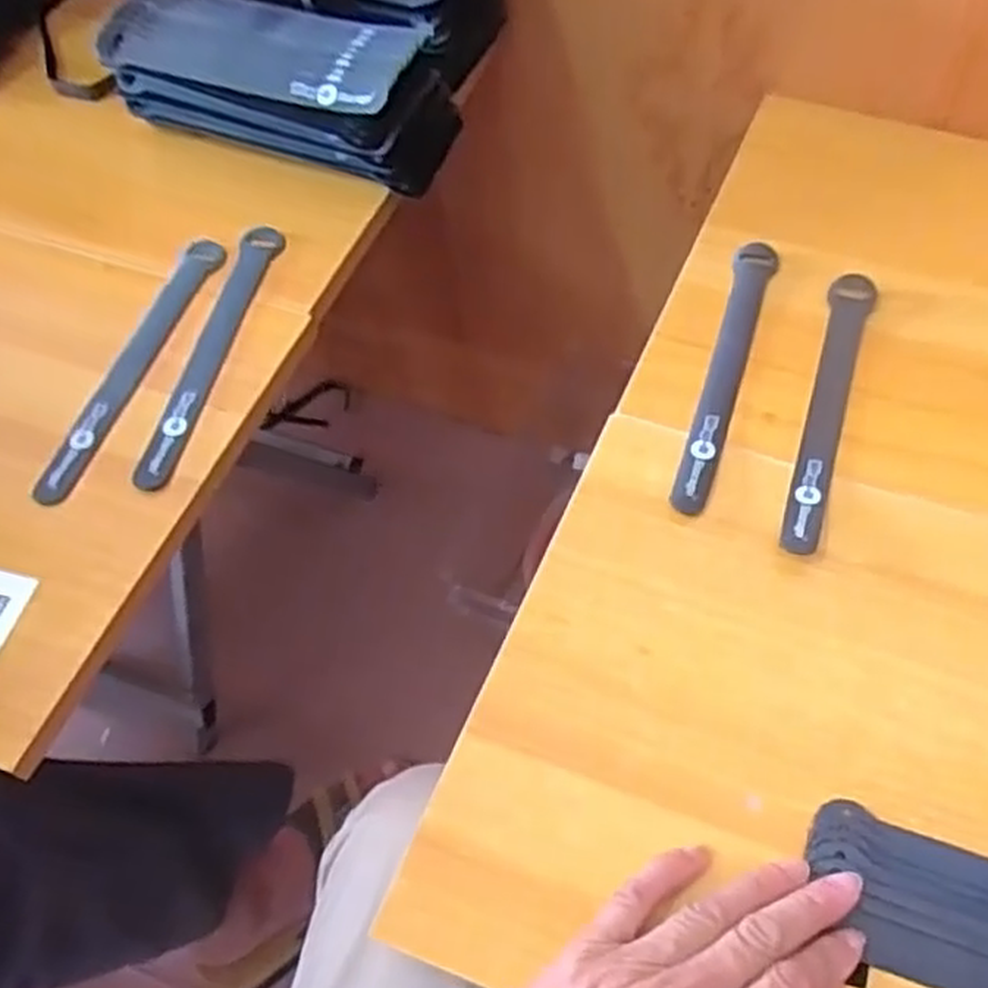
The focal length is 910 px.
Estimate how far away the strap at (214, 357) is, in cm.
53.4
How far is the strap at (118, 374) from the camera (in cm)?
53.1
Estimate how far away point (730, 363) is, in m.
0.512
